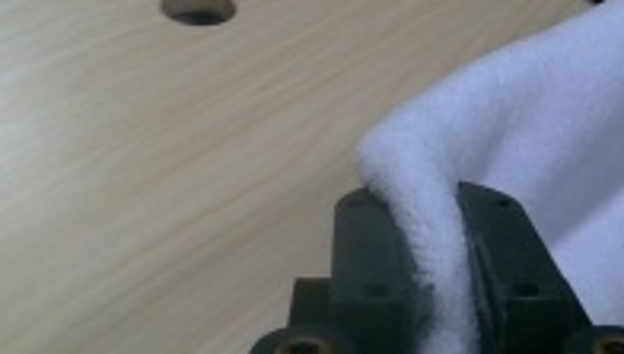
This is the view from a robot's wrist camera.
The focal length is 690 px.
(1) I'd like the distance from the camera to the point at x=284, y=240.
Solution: From where the picture was taken, the point at x=284, y=240 is about 0.323 m away.
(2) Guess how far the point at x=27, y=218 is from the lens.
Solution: The point at x=27, y=218 is at a depth of 0.317 m.
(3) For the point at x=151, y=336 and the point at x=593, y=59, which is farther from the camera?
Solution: Given the point at x=151, y=336 and the point at x=593, y=59, the farther one from the lens is the point at x=151, y=336.
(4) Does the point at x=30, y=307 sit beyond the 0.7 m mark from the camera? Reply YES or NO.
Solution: NO
